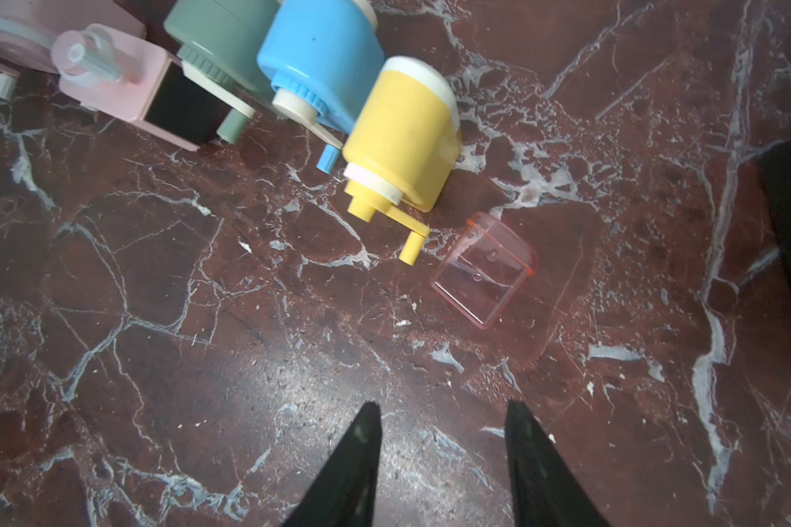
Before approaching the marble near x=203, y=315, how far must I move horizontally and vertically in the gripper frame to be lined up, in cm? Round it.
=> 19cm left and 8cm down.
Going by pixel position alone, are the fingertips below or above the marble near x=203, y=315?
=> Below.
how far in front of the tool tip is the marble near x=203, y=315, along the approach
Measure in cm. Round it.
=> Around 14cm.
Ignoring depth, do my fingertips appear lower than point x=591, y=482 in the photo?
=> No.
